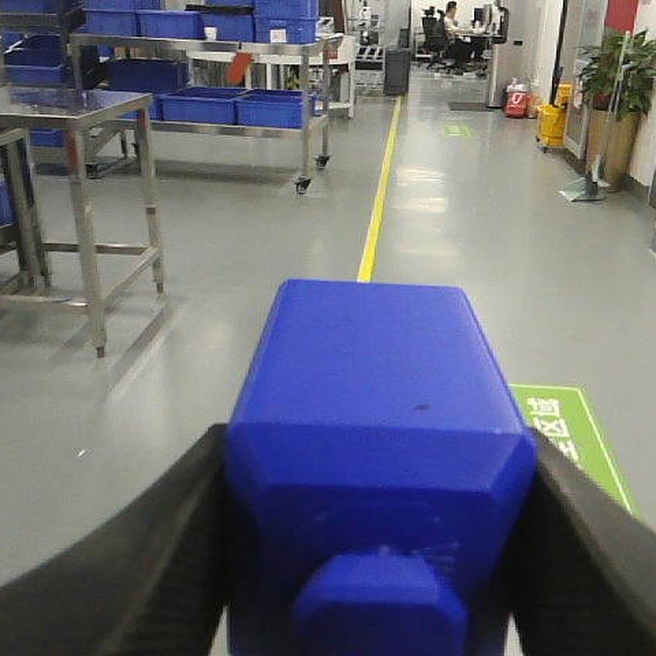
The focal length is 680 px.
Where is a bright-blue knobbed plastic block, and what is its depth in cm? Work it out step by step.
Position in the image: (380, 436)
Opposite edges: (227, 469), (534, 459)
Size in the image = sqrt((534 - 227)**2 + (469 - 459)**2) = 307 px
Physical size ~ 4.4 cm
Depth = focal length * physical size / size in the image = 680 * 4.4 / 307 = 9.7 cm
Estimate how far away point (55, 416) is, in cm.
190.3
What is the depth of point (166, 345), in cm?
230.8
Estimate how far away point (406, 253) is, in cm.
326.2
